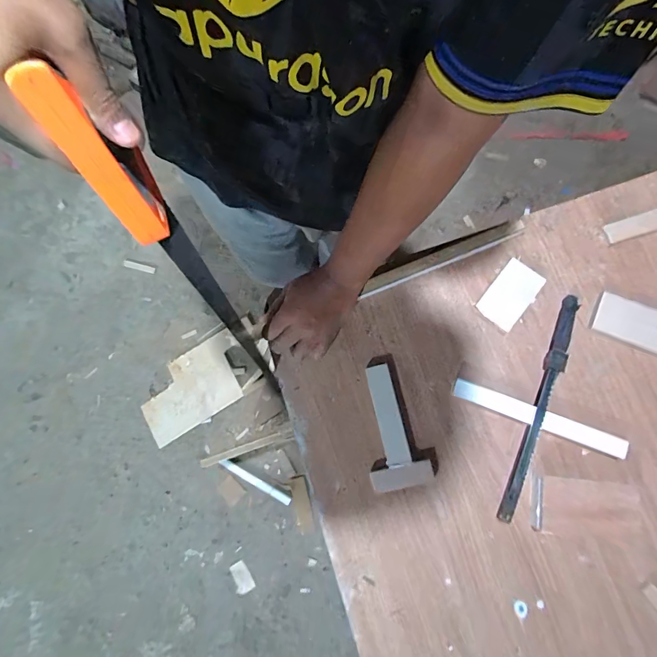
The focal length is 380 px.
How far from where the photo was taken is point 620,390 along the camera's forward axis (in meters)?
0.504

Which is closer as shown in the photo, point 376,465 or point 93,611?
point 376,465

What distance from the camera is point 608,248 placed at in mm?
526

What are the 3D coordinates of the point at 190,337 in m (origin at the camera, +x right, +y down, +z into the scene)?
(-0.476, 0.032, 1.321)

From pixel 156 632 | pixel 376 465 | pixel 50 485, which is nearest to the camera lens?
pixel 376 465

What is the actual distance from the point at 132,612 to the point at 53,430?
24.77 inches

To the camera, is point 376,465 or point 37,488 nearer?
point 376,465

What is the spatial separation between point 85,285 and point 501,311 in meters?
1.404

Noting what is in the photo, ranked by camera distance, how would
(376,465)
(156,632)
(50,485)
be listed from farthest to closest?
(50,485) > (156,632) > (376,465)

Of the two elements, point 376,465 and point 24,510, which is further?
point 24,510

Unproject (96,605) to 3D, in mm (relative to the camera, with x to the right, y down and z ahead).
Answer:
(-711, 850, 1174)

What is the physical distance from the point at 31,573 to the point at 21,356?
0.699m

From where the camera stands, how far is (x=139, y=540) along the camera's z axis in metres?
1.199

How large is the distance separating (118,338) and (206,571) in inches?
31.91

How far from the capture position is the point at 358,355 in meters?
0.536

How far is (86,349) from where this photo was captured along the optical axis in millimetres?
1315

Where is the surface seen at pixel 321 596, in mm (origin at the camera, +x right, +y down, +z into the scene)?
(-21, 801, 1141)

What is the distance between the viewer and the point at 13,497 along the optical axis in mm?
1258

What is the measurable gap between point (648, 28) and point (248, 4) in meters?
0.227

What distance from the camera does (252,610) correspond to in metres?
1.146

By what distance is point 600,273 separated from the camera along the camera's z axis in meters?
0.523

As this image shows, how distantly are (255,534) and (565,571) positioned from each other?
95.0cm

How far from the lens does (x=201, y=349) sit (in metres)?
1.286
